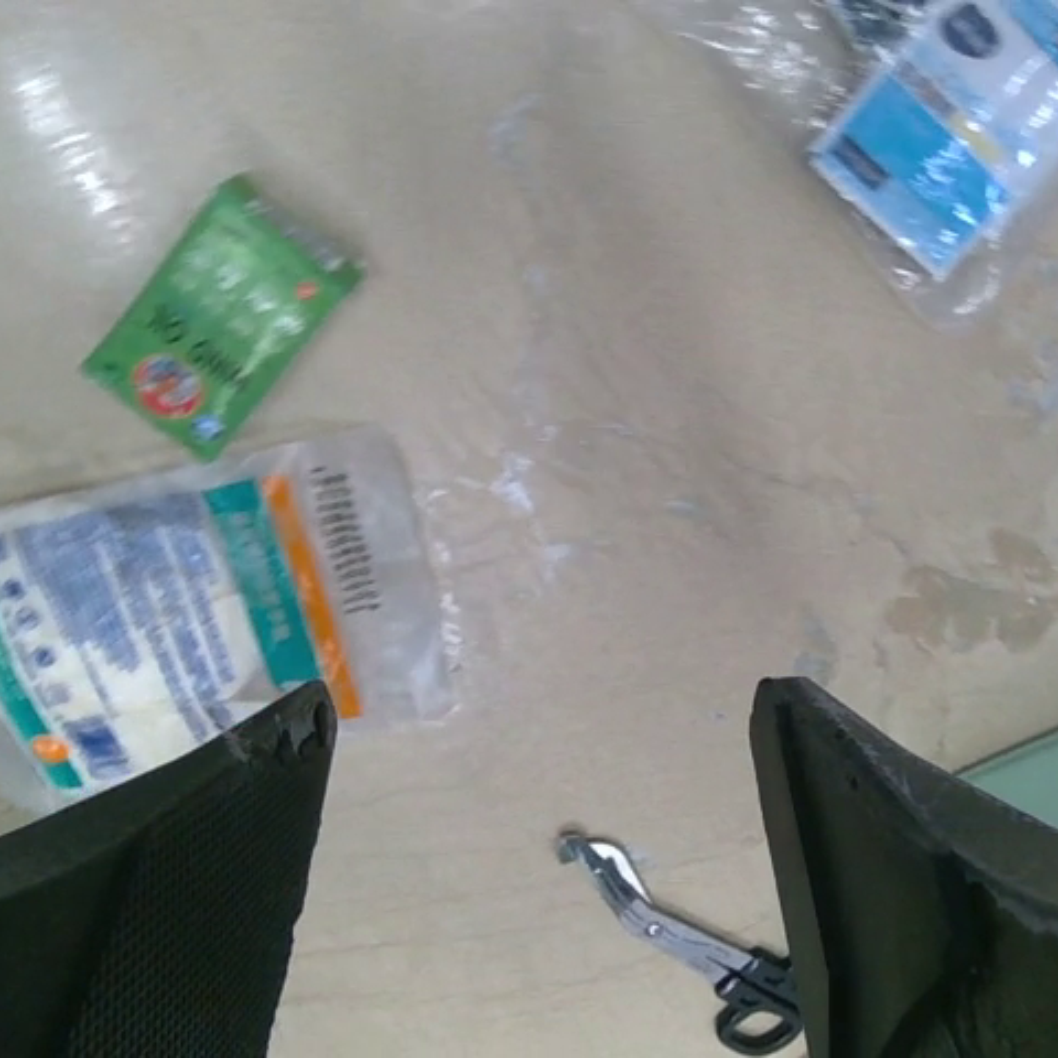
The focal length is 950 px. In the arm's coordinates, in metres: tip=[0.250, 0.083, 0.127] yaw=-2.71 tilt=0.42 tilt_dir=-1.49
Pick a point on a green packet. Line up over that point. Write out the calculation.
Green packet: pixel (243, 292)
Spot straight below the gripper: (513, 448)
Error right in the picture: about -0.058 m
Error up in the picture: about 0.046 m
Picture right, in the arm's axes = (cos(yaw), sin(yaw)) = (cos(-2.71), sin(-2.71)) = (-0.908, -0.418)
Picture up, in the arm's axes = (-sin(yaw), cos(yaw)) = (0.418, -0.908)
Move = error right * picture right + error up * picture up = -0.058 * (-0.908, -0.418) + 0.046 * (0.418, -0.908) = (0.072, -0.018) m
Goal = tip + move = (0.250, 0.083) + (0.072, -0.018) = (0.322, 0.065) m
Length of the move = sqrt(0.072^2 + (-0.018)^2) = 0.074 m
Already lined up (within 0.02 m)? 0.074 >= 0.02, so no
